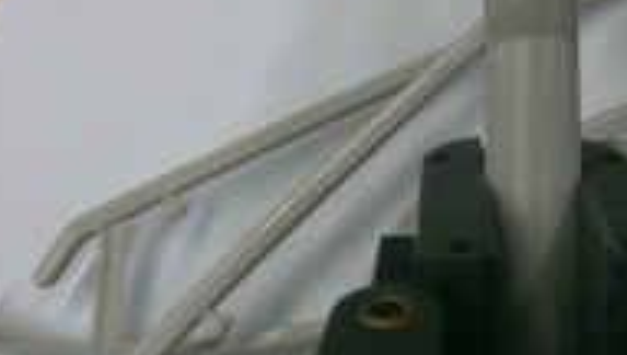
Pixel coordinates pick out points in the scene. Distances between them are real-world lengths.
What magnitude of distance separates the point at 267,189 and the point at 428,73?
3.17 inches

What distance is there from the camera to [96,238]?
322 mm

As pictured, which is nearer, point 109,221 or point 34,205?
point 109,221

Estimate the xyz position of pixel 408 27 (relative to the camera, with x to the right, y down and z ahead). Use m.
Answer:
(0.042, -0.066, 0.310)

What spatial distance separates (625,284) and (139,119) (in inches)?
11.66

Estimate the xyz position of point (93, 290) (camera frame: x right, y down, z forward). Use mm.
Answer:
(-85, 45, 310)

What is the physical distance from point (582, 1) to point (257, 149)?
0.473 feet

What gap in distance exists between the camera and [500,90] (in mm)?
93

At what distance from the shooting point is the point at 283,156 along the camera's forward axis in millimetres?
304

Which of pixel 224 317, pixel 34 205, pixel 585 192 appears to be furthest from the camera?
pixel 34 205

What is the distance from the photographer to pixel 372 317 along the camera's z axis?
2.83 inches

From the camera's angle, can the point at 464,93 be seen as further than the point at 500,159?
Yes

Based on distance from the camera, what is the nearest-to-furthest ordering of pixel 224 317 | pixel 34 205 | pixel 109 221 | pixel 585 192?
1. pixel 585 192
2. pixel 224 317
3. pixel 109 221
4. pixel 34 205

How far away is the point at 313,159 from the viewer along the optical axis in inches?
11.70

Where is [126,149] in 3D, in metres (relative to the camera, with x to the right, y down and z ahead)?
(-0.081, -0.013, 0.339)

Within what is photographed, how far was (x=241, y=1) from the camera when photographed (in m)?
0.356

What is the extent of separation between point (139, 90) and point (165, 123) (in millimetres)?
27

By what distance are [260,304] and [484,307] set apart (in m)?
0.207

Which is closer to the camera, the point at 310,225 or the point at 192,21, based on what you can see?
the point at 310,225

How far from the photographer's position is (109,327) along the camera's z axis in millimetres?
287

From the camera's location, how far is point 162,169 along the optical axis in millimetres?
325

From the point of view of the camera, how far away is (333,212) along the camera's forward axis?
28.3cm

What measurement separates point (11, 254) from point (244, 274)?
4.56 inches
